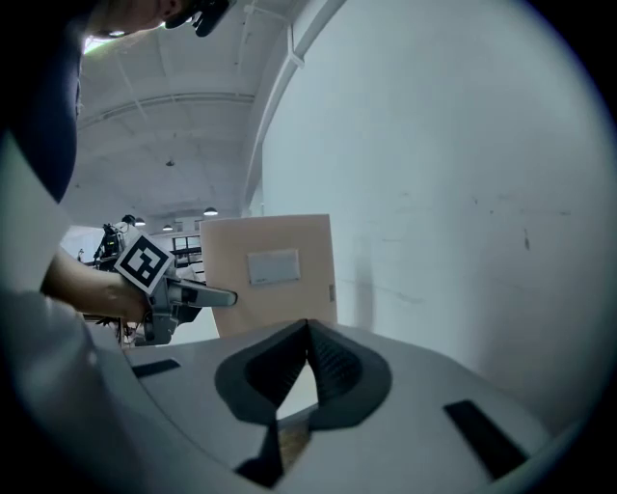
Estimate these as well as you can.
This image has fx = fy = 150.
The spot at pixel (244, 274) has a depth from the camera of 23.4 cm.
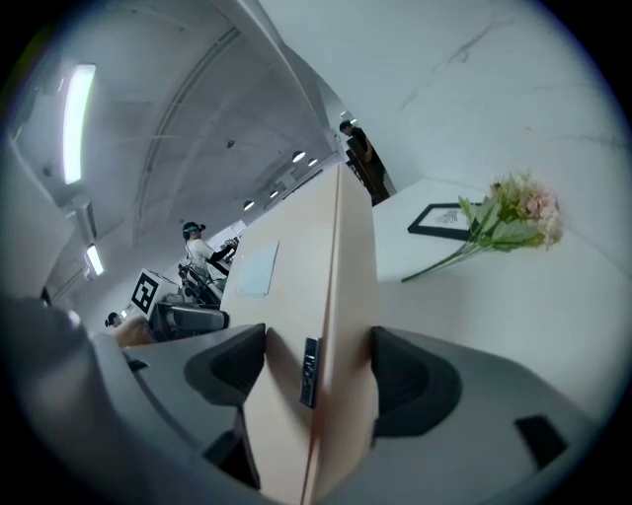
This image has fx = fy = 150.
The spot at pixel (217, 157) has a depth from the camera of 319.5 cm.
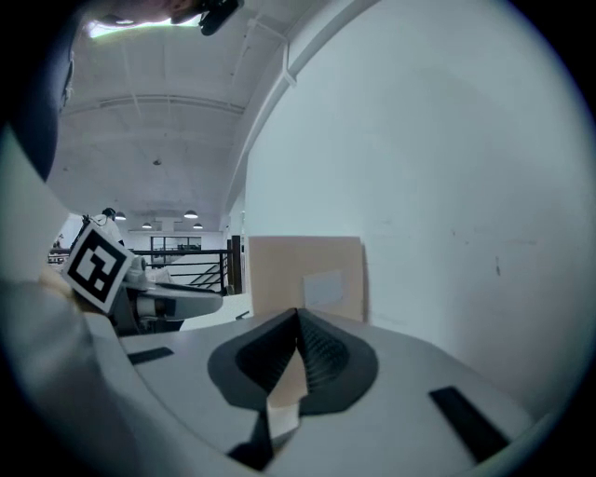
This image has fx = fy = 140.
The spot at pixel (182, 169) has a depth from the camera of 334.3 cm.
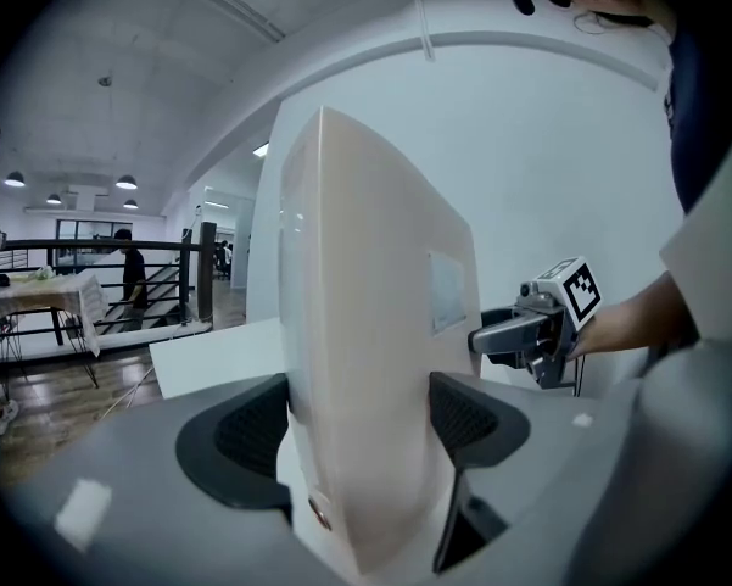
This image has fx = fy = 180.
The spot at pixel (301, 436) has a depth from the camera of 7.1 cm.
